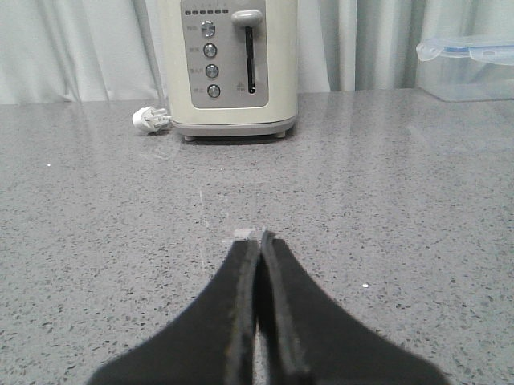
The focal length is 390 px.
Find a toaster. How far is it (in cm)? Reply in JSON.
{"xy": [232, 68], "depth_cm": 40.6}
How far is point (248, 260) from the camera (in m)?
0.106
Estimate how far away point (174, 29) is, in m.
0.396
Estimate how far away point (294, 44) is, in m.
0.413
